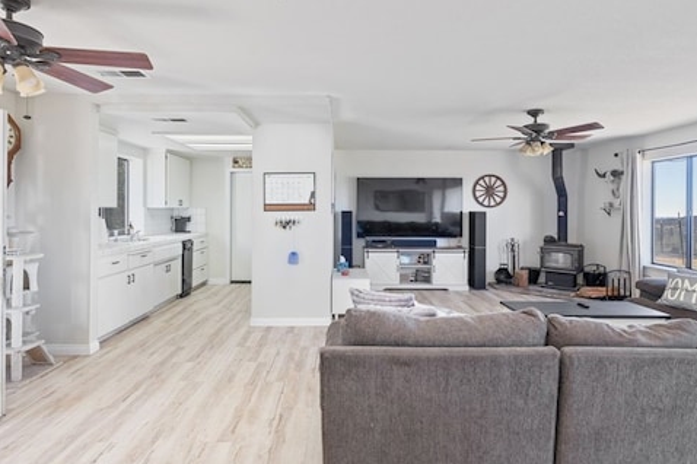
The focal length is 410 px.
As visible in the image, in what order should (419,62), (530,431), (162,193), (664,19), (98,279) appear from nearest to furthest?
(530,431), (664,19), (419,62), (98,279), (162,193)

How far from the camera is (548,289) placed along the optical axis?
6.69 metres

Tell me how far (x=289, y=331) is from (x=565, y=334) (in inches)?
121

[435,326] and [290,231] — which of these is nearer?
[435,326]

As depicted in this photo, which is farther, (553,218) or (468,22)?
(553,218)

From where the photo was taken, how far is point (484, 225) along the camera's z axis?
681 cm

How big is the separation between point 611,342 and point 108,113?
14.1ft

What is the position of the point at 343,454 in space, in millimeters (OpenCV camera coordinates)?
(-22, 945, 1784)

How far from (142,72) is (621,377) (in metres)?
3.54

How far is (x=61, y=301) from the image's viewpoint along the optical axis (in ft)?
12.2

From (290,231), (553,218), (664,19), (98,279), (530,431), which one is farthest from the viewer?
(553,218)

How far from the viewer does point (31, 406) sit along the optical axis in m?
2.76

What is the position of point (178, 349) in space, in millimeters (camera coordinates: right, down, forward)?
(-1596, 1094, 3868)

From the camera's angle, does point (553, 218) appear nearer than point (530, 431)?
No

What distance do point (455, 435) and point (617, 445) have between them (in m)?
0.67

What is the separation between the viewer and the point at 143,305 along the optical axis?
4764 millimetres

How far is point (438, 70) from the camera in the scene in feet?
10.2

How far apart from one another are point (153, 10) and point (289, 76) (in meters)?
1.22

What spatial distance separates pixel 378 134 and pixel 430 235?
2183 mm

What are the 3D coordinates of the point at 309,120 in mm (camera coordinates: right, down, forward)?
(-423, -1230, 4407)

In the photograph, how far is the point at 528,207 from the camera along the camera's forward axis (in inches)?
288

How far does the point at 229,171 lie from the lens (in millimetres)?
6961

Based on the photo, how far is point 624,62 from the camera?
2915mm
